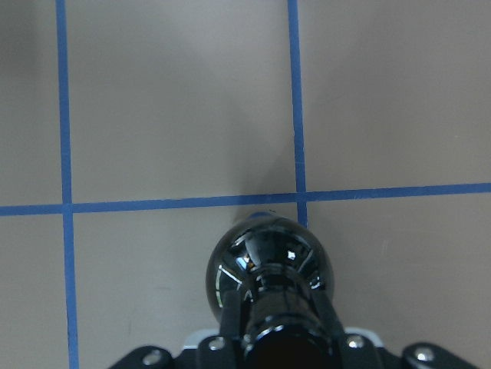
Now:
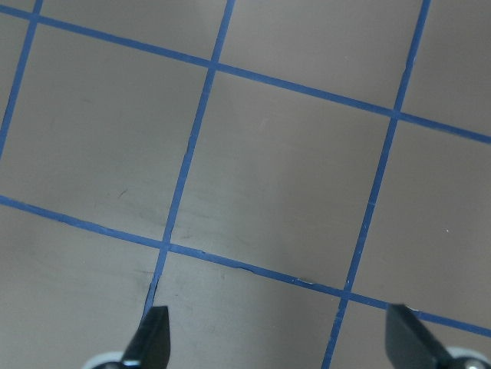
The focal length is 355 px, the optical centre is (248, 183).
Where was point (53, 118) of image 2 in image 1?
[129, 322]
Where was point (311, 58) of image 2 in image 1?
[414, 151]
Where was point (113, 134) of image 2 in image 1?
[208, 319]
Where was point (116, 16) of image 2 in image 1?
[166, 176]
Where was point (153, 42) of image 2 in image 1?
[220, 193]
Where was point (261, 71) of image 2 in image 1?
[361, 185]
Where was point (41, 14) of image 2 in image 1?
[74, 202]
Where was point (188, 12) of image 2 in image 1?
[251, 144]
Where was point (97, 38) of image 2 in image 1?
[151, 209]
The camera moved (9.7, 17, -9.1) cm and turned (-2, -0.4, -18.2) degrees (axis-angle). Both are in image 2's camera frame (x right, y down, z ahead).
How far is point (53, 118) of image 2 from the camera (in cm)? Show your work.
In image 1: (129, 322)
Lens distortion: small
With the camera's turn undone = (129, 322) rotated by (2, 0.4, 18.2) degrees = (98, 265)
Disparity in y = 265 - 118 = 147 px
Pixels from centre = 265 - 183 = 82 px
Depth = (focal length · move down - pixels from centre · move ahead) / disparity = (355 · 17 - 82 · (-9.1)) / 147 = (6035 - (-746.2)) / 147 = 6781.2 / 147 = 46.1 cm
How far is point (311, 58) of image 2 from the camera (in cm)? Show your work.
In image 1: (414, 151)
Lens distortion: small
With the camera's turn undone = (414, 151) rotated by (2, 0.4, 18.2) degrees = (421, 193)
Disparity in y = 193 - 58 = 135 px
Pixels from centre = 193 - 183 = 10 px
Depth = (focal length · move down - pixels from centre · move ahead) / disparity = (355 · 17 - 10 · (-9.1)) / 135 = (6035 - (-91)) / 135 = 6126 / 135 = 45.4 cm
